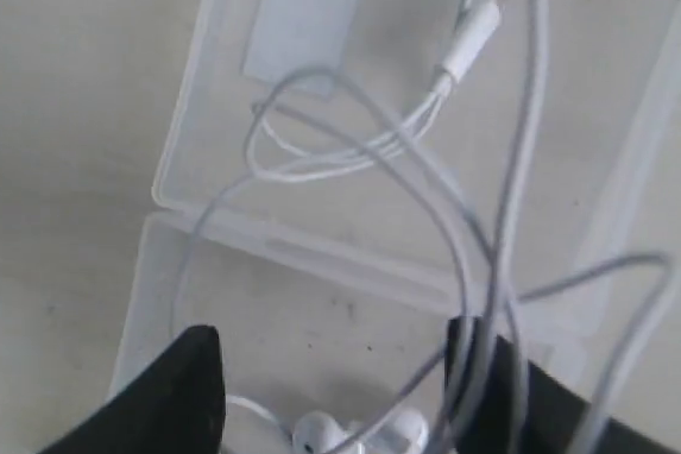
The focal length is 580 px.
Which way, and how far, should the hand shift sideways to be centered on the white square sticker at (300, 19)? Answer in meters. Answer in a sentence. For the fingers to line up with the white square sticker at (300, 19), the hand should shift 0.007 meters left.
How much farther forward along the tool axis is the plug at (468, 44) than the fingertips? Answer in meters. Answer in a sentence. To be level with the plug at (468, 44), the gripper must still advance 0.047 meters.
What would it take, sideways and vertically, for the arm to point at the plug at (468, 44)? Answer in meters. Answer in a sentence. Aligning the claw with the plug at (468, 44) in the gripper frame takes 0.034 meters right and 0.059 meters up.
How far should the end effector advance along its axis to be level with the white square sticker at (300, 19)? Answer in meters. Answer in a sentence. Along the gripper's pointing direction, the white square sticker at (300, 19) lies ahead of the fingertips by 0.058 meters.
Find the gripper-frame vertical offset from the pointing axis to the white square sticker at (300, 19). Answer in meters. Answer in a sentence. In the eye-in-hand camera, the up/down gap between the gripper's aim and the white square sticker at (300, 19) is 0.065 meters up.
